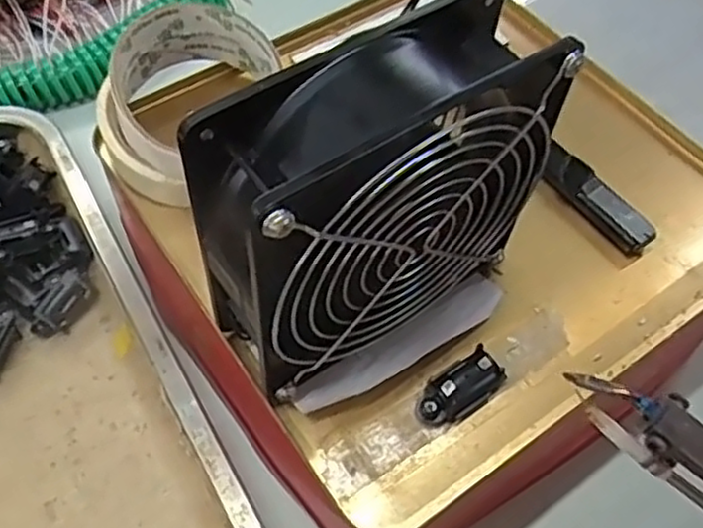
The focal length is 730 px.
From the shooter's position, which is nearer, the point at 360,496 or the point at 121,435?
the point at 360,496

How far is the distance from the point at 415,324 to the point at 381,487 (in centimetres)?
6.8

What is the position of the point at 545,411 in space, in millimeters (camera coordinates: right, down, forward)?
(74, 56, 279)

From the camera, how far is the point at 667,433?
210 mm

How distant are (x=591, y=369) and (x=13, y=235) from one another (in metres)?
0.273

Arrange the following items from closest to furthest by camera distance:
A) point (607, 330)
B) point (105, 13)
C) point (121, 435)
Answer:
point (607, 330) < point (121, 435) < point (105, 13)

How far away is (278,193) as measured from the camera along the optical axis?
17.8cm

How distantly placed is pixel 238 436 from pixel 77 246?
0.125 meters

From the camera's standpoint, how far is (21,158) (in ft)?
1.315

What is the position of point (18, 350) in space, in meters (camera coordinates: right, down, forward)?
(-0.160, 0.041, 0.347)

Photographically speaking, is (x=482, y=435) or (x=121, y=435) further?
(x=121, y=435)

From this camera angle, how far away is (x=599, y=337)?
294mm

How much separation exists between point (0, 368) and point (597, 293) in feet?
0.898

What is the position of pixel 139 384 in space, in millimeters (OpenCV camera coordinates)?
(-100, 57, 340)

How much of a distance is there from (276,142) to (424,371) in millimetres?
121

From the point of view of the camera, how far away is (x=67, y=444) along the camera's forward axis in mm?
325

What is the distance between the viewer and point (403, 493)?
10.22 inches

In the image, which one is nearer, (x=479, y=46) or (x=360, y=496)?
(x=479, y=46)

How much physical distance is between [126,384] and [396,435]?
0.141 m

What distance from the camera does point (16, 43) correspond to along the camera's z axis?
0.445 m

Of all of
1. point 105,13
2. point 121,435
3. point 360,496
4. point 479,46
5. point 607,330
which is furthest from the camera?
point 105,13

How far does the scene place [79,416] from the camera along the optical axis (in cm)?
33.2

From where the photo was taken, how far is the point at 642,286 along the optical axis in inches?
12.12
